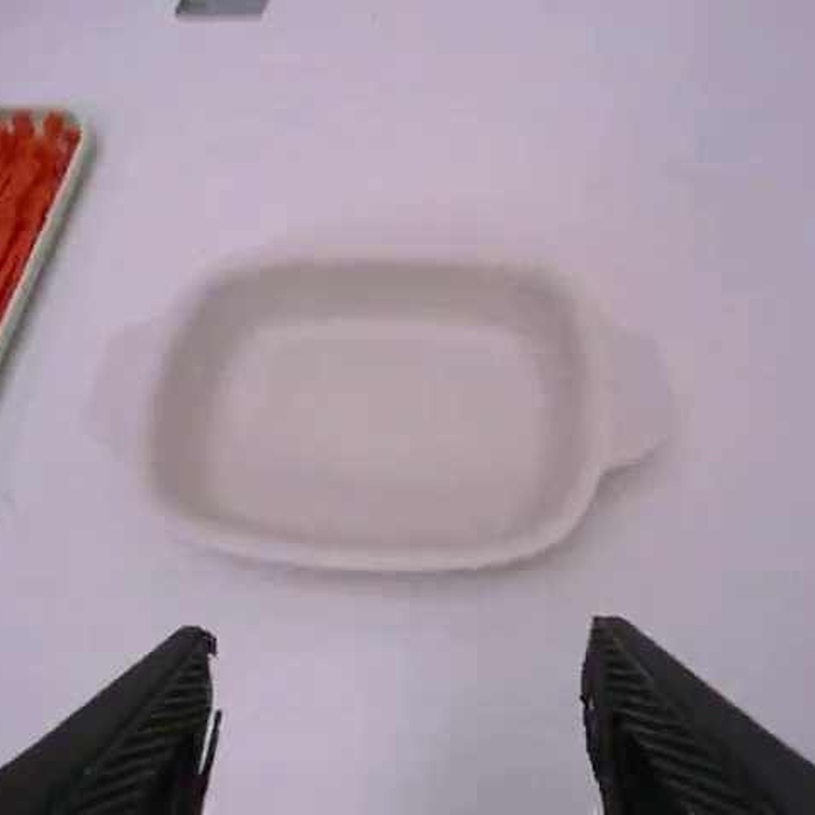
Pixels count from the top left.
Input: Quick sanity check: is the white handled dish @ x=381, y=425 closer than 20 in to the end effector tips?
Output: Yes
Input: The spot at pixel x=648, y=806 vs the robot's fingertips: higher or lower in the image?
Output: Lower
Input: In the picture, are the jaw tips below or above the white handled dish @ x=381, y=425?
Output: Below
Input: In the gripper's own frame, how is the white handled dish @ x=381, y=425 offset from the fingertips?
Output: 0.4 in left, 2.6 in down and 8.1 in forward
